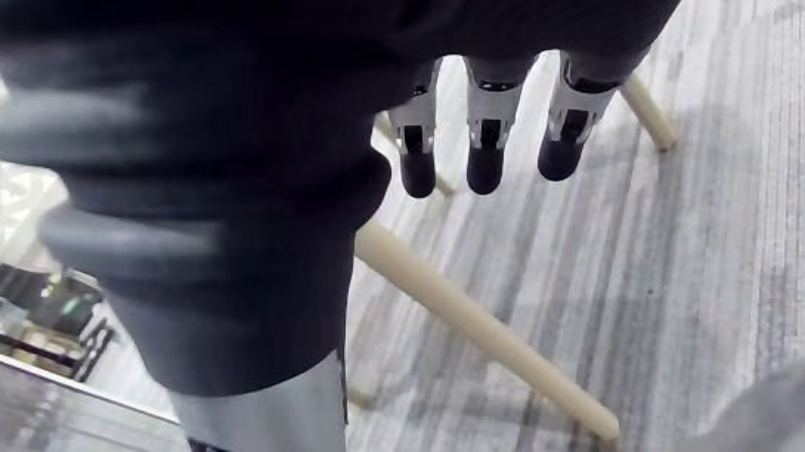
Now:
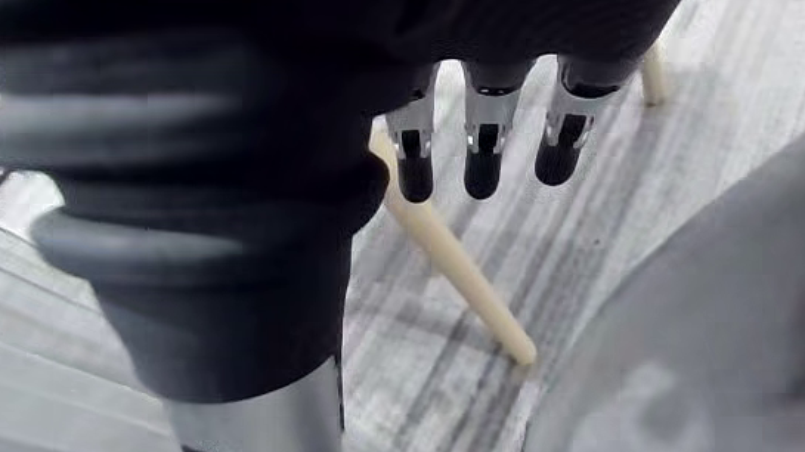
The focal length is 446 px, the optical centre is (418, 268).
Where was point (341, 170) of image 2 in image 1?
on the gripper
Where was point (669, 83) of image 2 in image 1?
[676, 128]
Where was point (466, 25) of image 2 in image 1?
on the gripper
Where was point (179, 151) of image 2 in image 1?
on the gripper
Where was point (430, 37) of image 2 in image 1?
on the gripper
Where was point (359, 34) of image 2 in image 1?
on the gripper
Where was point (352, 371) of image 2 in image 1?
out of view
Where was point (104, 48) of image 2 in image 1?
on the gripper
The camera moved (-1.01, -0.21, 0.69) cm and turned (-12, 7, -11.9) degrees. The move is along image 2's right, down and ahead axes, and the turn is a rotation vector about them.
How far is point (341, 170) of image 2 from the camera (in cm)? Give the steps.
Match in image 1: it moves with the camera, so can't triangulate
Depth by eye ≈ 5.3 cm
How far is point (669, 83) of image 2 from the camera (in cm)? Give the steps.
Match in image 1: (676, 128)
Lens distortion: small
Corrected for the turn = (676, 128) rotated by (12, -7, 11.9) degrees = (657, 85)
Disparity in x = 657 − 669 = -12 px
Pixels from centre = 657 − 418 = 239 px
Depth = (focal length × move right − pixels from centre × move ahead) ÷ disparity = (446 × (-1.01) − 239 × 0.69) ÷ (-12) = (-450.46 − 164.91) ÷ (-12) = -615.37 ÷ (-12) = 51.3 cm
